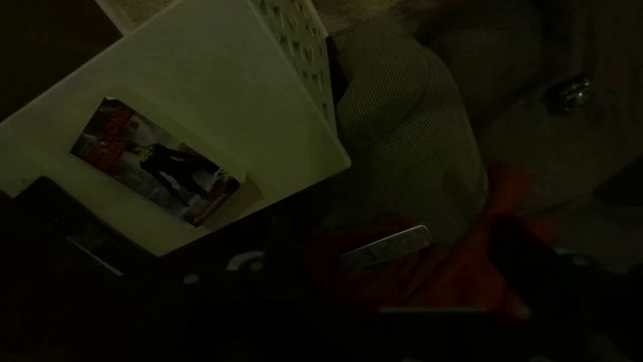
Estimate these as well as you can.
- Is it the couch at (411, 135) or the white bench at (236, 86) that's closer to the camera?
- The white bench.
- Judging by depth only, is the book at (161, 160) nearer to the viewer than the red cloth at (471, 276)?
- Yes.
- So how far away from us is the remote at (387, 247) in this picture? A rough figure will do.
- 619 millimetres.
- How far away does pixel (614, 139) sit from the point where this was shot? A rough figure will do.
- 864 millimetres.
- Pixel (596, 167) nearer to the lens than pixel (536, 56)?
- No.
- Compute the depth of pixel (464, 169) in camera coordinates. A rough figure will do.
- 666 millimetres.
